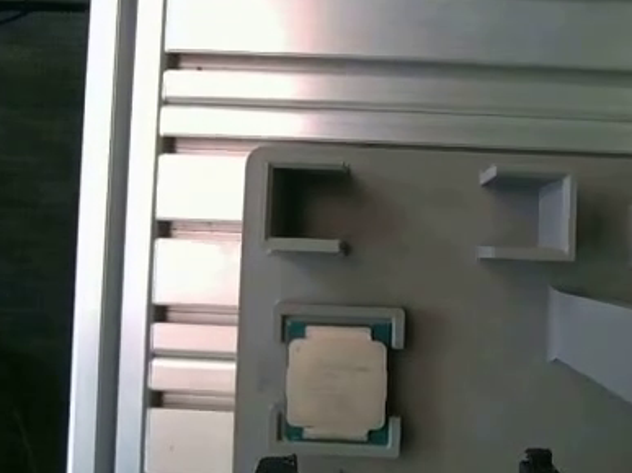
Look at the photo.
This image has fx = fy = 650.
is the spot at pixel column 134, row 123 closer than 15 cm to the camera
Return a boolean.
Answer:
false
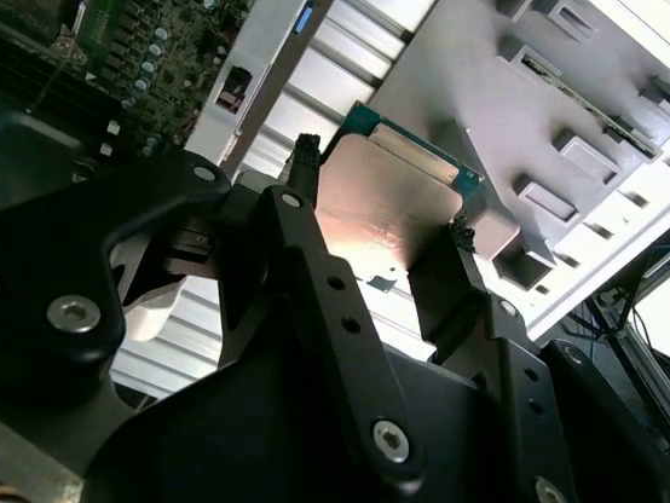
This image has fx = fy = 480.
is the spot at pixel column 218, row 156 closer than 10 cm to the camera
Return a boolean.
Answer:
false
